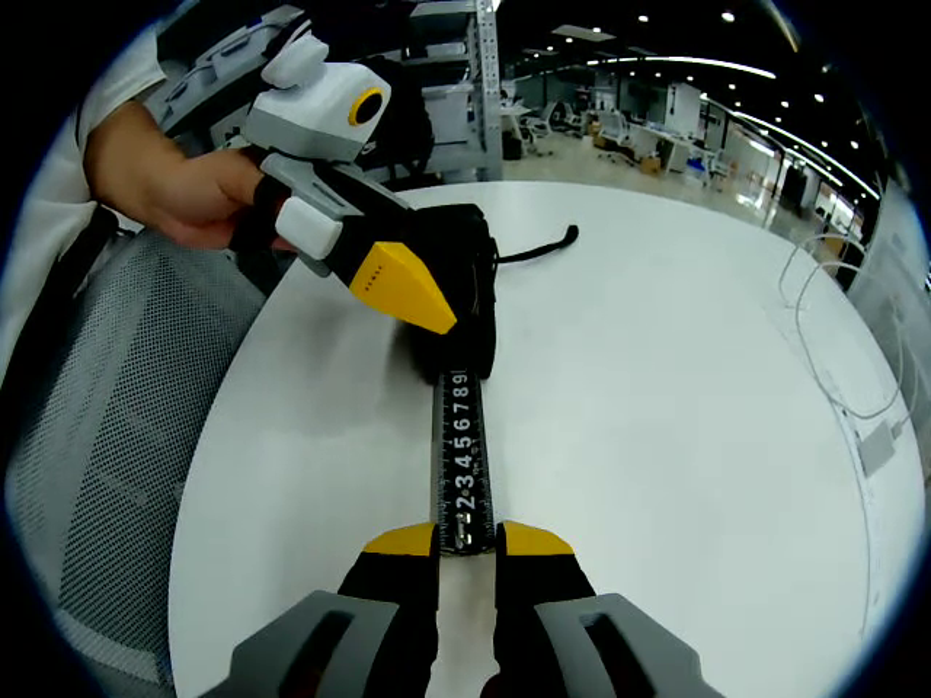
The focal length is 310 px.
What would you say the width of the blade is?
The width across the blade works out to 20 millimetres.

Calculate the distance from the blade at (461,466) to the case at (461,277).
The vector from the blade to the case has a length of 94 millimetres.

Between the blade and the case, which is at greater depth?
When the blade and the case are compared by camera distance, the farther is the case.

